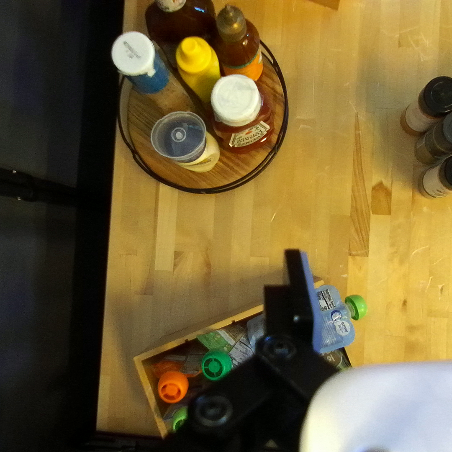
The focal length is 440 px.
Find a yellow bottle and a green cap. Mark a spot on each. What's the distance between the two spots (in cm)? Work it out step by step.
Yellow bottle: at (197, 60), depth ≈ 48.2 cm
Green cap: at (217, 361), depth ≈ 48.6 cm
Gap across the image ≈ 33.3 cm
Depth gap = 48.6 - 48.2 = 0.4 cm
Straight-line distance = √(gap across the image² + depth gap²) = √(33.3² + 0.4²) = 33.3 cm
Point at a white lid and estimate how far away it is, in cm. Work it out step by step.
Position in the image: (236, 94)
Edge pixels: (228, 75), (243, 124)
Apparent size = √((243 - 228)² + (124 - 75)²) = 51 px
Actual size ≈ 5.2 cm
Depth = focal length × actual size / apparent size = 440 × 5.2 / 51 = 44.9 cm
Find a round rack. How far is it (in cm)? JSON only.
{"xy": [239, 167], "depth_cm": 62.4}
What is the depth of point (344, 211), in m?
0.632
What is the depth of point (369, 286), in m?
0.626
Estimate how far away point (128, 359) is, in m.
0.654
